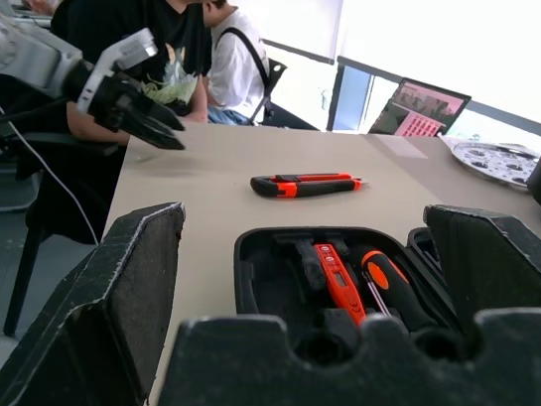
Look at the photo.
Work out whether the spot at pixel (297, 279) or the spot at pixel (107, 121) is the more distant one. the spot at pixel (107, 121)
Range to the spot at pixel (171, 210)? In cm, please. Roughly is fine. 9 centimeters
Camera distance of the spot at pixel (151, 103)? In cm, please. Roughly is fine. 48 centimeters
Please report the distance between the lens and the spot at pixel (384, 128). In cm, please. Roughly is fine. 121 centimeters
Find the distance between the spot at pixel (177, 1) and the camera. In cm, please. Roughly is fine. 85 centimeters
